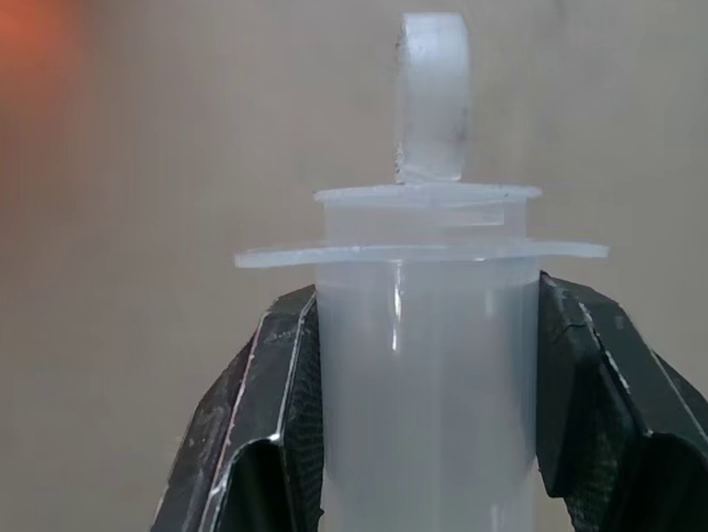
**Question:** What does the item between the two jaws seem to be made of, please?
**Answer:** It seems to be made of translucent plastic.

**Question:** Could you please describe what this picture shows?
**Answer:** A translucent whitish syringe-like tube with a flange and a ring-like piece on top stands between two dark gripper fingers, against a blurry beige background.

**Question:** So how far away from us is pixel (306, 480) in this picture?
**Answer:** Around 6.9 centimetres

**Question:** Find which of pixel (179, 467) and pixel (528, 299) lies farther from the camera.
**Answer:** Pixel (528, 299)

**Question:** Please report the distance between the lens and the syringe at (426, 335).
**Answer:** Around 7.8 centimetres

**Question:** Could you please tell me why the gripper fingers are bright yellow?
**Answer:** The gripper fingers are actually black, not bright yellow.

